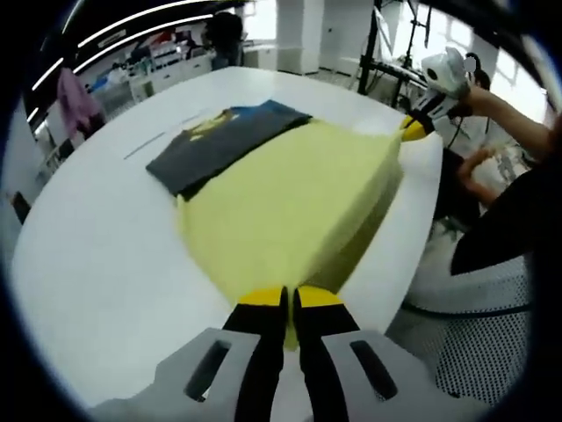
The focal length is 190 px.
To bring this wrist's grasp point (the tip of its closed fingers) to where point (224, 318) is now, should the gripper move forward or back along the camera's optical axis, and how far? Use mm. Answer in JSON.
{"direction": "forward", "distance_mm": 25}

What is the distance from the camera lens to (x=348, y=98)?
50.1 cm

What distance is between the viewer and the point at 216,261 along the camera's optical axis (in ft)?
0.57

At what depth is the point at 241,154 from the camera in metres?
0.29

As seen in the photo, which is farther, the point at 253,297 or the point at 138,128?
the point at 138,128

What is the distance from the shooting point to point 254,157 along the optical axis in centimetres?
28.5

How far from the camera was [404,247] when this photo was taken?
201 mm

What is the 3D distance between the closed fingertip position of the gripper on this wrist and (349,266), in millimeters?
94

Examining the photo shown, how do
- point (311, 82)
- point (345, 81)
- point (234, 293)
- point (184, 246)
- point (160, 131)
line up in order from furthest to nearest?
1. point (345, 81)
2. point (311, 82)
3. point (160, 131)
4. point (184, 246)
5. point (234, 293)

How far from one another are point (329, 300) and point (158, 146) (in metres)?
0.43

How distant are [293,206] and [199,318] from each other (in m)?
0.17

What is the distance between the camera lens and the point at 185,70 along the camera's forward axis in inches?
60.95

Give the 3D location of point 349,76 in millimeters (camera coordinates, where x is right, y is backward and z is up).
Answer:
(1481, -3579, 3193)

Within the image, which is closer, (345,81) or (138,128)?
(138,128)

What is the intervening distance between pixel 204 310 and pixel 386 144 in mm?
337

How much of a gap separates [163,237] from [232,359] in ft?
0.68

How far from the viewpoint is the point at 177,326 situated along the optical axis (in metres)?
0.14

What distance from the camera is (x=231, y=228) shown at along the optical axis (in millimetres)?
199

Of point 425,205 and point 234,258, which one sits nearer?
point 234,258

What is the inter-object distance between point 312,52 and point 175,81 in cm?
305.3

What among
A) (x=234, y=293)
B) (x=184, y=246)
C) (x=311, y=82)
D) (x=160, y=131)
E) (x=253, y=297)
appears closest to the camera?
(x=253, y=297)

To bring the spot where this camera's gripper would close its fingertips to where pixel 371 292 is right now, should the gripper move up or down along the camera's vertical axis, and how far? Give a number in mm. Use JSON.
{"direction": "down", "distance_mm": 40}

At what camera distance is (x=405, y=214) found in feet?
0.77

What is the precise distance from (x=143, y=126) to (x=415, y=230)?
714 mm

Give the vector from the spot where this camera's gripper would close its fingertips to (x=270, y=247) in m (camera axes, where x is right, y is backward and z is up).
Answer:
(-0.015, -0.055, 0.011)

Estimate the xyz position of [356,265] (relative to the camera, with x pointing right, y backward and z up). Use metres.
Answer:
(0.075, -0.189, -0.064)

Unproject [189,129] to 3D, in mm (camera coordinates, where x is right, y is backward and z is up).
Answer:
(-226, -353, 176)
